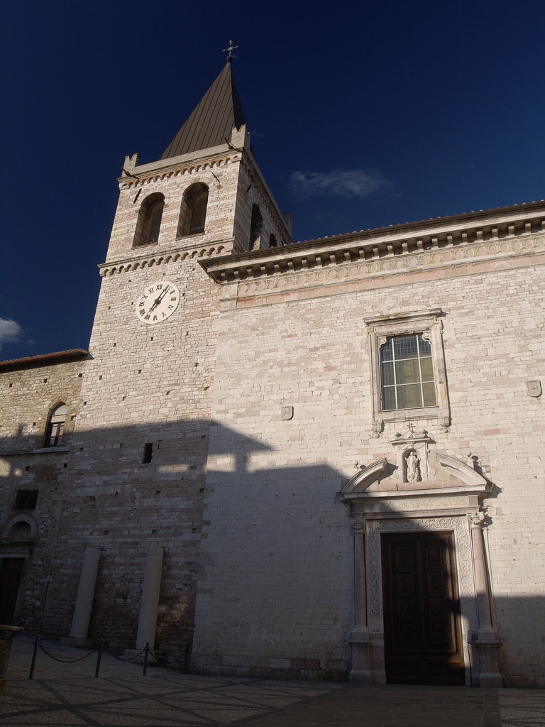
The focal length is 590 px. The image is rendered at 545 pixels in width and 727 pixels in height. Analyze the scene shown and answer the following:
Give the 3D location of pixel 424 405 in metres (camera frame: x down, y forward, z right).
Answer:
(0.90, 12.55, 3.25)

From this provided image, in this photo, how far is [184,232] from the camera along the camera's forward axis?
18.8 m

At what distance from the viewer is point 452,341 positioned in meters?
12.9

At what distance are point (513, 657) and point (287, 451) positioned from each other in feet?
18.8

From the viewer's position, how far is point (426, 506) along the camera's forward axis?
11555mm

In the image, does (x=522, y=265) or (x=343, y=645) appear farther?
(x=522, y=265)

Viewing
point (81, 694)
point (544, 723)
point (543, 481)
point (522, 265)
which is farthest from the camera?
point (522, 265)

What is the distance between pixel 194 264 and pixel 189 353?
10.3 ft

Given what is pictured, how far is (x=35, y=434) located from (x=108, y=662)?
7286 mm

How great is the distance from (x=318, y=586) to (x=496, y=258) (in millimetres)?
8191

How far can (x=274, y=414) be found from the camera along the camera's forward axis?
44.4 ft

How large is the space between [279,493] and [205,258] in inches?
303

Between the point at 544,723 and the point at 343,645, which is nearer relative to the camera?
the point at 544,723

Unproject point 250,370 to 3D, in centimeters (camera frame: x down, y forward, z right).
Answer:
(16, 1433, -53)

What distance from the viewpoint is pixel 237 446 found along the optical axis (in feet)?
44.4

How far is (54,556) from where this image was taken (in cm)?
1459

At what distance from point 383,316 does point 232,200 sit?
719 centimetres

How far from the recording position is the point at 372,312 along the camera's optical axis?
1391 centimetres

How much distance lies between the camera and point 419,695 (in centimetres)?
848

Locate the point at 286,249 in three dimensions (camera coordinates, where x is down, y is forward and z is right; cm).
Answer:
(-292, 1507, 36)

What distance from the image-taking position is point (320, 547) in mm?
11961

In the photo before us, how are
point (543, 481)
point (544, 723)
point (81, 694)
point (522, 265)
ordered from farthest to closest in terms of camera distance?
point (522, 265) → point (543, 481) → point (81, 694) → point (544, 723)

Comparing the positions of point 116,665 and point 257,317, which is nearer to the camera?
point 116,665
